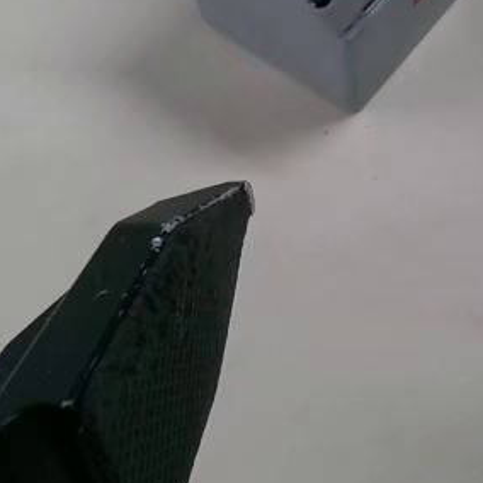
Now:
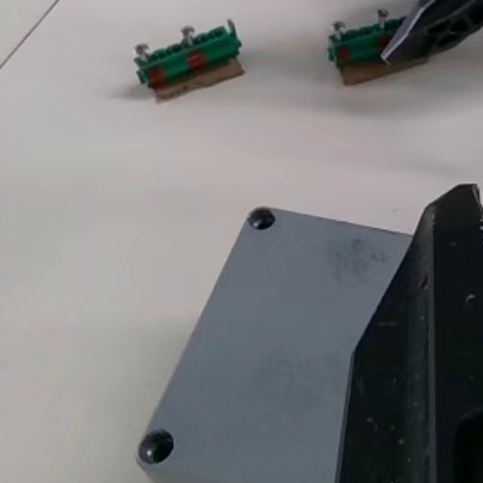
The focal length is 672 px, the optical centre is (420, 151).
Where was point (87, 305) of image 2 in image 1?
[116, 5]
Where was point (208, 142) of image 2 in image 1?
out of view
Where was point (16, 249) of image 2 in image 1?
out of view
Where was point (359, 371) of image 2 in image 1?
on the gripper
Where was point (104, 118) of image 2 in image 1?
out of view
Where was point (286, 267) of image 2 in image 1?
out of view
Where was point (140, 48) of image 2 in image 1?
out of view
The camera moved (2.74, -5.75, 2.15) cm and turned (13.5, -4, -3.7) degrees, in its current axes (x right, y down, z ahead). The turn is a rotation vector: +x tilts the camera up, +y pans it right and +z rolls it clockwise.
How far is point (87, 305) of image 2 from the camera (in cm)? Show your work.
In image 1: (116, 5)
Lens distortion: small
Without the rotation = (116, 5) rotated by (-13.5, 4, 3.7) degrees = (182, 151)
Shift in y = 151 - 305 = -154 px
Pixels from centre = 151 - 151 = 0 px
Depth = (focal length * move down - pixels from centre * move ahead) / shift = (672 * (-5.75) - 0 * 2.15) / (-154) = (-3864 - 0) / (-154) = -3864 / (-154) = 25.1 cm
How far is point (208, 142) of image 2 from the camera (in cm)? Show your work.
In image 1: out of view, so can't triangulate
Estimated depth: about 29.7 cm
